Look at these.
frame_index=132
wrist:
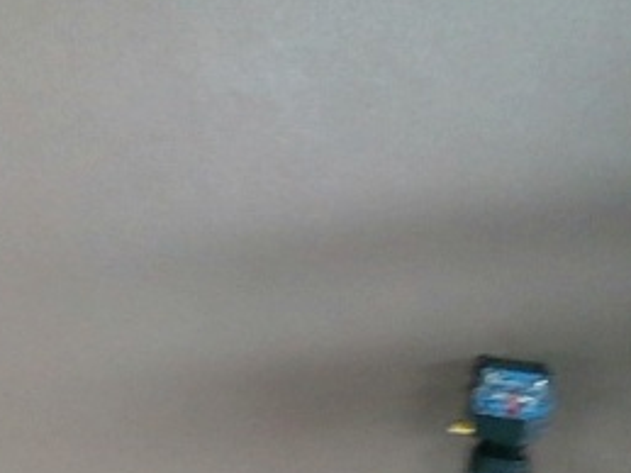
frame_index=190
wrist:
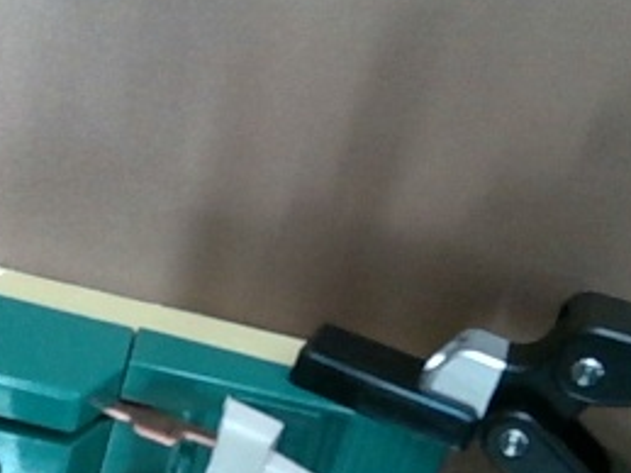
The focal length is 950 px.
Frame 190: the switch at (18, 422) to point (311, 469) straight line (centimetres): 6.0
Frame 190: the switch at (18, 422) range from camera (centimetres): 16.8
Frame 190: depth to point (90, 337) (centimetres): 18.4
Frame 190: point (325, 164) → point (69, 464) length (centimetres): 8.1
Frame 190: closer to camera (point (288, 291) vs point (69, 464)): point (69, 464)
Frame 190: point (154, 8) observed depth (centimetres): 19.0
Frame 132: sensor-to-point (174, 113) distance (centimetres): 50.4
